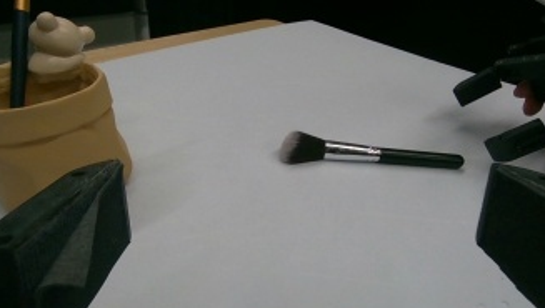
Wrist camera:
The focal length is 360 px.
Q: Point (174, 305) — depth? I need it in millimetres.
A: 179 mm.
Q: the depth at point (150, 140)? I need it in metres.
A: 0.296 m.
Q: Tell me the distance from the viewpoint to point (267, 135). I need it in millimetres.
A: 321 mm.
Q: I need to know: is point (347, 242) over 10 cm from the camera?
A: Yes.
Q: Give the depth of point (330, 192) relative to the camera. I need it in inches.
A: 10.5 in.
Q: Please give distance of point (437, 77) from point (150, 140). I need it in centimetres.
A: 38.7 cm.
